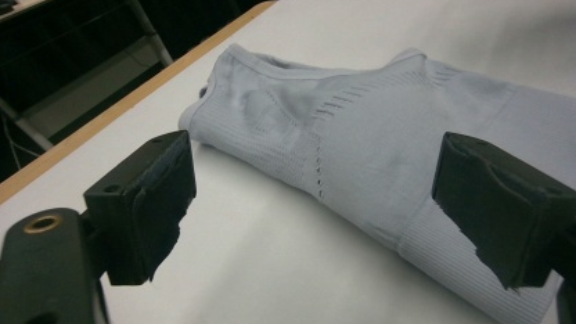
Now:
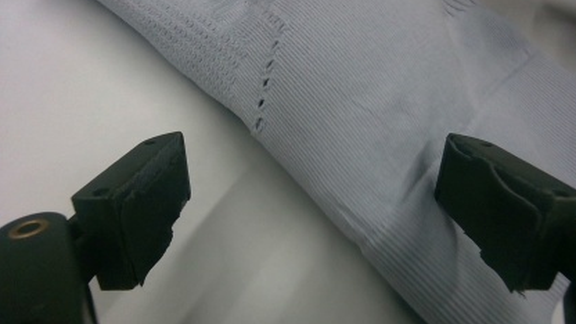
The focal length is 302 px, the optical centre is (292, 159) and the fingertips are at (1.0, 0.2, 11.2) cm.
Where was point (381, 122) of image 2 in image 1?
[387, 173]
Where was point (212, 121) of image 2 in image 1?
[298, 202]
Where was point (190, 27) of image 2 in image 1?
[273, 151]
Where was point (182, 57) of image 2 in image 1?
[272, 168]
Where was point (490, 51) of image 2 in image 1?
[478, 99]
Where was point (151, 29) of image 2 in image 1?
[253, 158]
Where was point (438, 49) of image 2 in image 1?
[417, 118]
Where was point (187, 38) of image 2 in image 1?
[273, 158]
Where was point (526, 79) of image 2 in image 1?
[515, 109]
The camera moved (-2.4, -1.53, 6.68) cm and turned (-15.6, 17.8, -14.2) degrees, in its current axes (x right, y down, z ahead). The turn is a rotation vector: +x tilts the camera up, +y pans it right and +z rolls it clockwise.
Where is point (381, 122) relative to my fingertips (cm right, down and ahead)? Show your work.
Match in image 1: (387, 173)
Lens distortion: small
With the camera's turn undone = (387, 173) rotated by (15.6, -17.8, 14.2) degrees = (295, 102)
Shift in x = 295 - 381 = -86 px
Pixels from centre = 295 - 292 = 3 px
Depth = (focal length * move right - pixels from centre * move ahead) / shift = (302 * (-2.4) - 3 * 6.68) / (-86) = (-724.8 - 20.04) / (-86) = -744.84 / (-86) = 8.7 cm
Right of the camera = (x - centre x) * depth / focal length = (381 - 292) * 8.7 / 302 = 2.6 cm
Down from the camera = (y - centre y) * depth / focal length = (122 - 159) * 8.7 / 302 = -1.1 cm
Offset = (right, down, depth) - fingertips = (2.6, -1.1, 8.7) - (1.0, 0.2, 11.2) = (1.6, -1.3, -2.5) cm
Would the fingertips close on that exact spot? no
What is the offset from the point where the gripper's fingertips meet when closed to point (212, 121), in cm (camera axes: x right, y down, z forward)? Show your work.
Match in image 1: (298, 202)
Lens distortion: small, but there's too little parallax to triangulate reliably
Depth by eye ≈ 13.4 cm
Right of the camera = (x - centre x) * depth / focal length = (212 - 292) * 13.4 / 302 = -3.5 cm
Down from the camera = (y - centre y) * depth / focal length = (121 - 159) * 13.4 / 302 = -1.7 cm
Offset = (right, down, depth) - fingertips = (-3.5, -1.7, 13.4) - (1.0, 0.2, 11.2) = (-4.5, -1.9, 2.2) cm
Would the fingertips close on that exact spot? no
